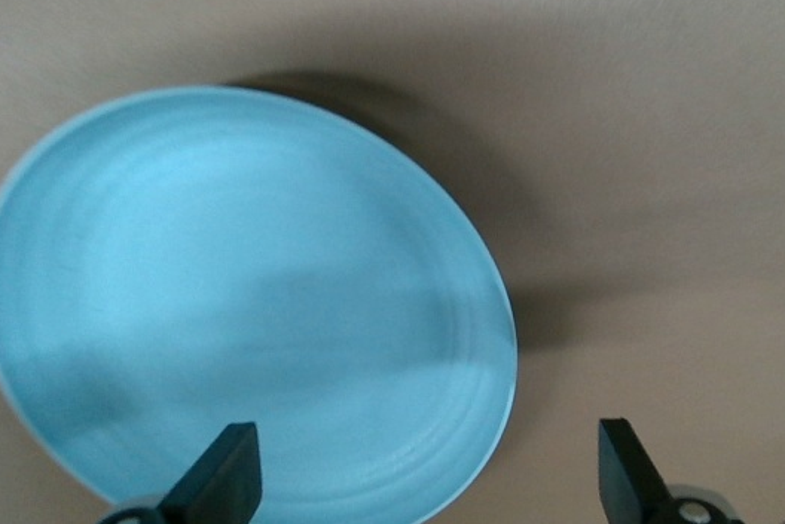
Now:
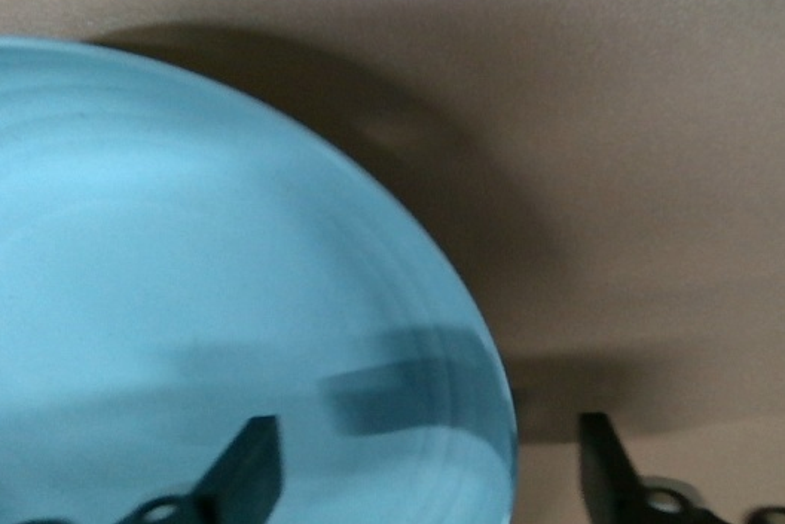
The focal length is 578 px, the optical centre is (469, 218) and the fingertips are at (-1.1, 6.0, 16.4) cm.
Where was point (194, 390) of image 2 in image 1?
[276, 311]
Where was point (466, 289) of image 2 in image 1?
[480, 238]
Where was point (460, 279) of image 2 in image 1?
[475, 231]
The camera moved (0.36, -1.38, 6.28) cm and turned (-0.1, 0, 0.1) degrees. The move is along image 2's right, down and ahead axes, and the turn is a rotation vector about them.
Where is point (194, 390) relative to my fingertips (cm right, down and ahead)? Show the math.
Same point in image 1: (276, 311)
Lens distortion: small
Corrected for the turn = (276, 311) rotated by (0.1, 0, -0.1) degrees = (276, 310)
Disparity in x = 276 − 194 = 82 px
Pixels from centre = 276 − 469 = -193 px
Depth = (focal length × move right − pixels from centre × move ahead) ÷ disparity = (578 × 0.36 − (-193) × 6.28) ÷ 82 = (208.08 − (-1212.04)) ÷ 82 = 1420.12 ÷ 82 = 17.3 cm
Right of the camera = (x − centre x) × depth ÷ focal length = (194 − 469) × 17.3 ÷ 578 = -8.2 cm
Down from the camera = (y − centre y) × depth ÷ focal length = (390 − 218) × 17.3 ÷ 578 = 5.1 cm
From the fingertips = (right, down, depth) − fingertips = (-8.2, 5.1, 17.3) − (-1.1, 6.0, 16.4) = (-7.1, -0.9, 0.9) cm
Between the fingers? no
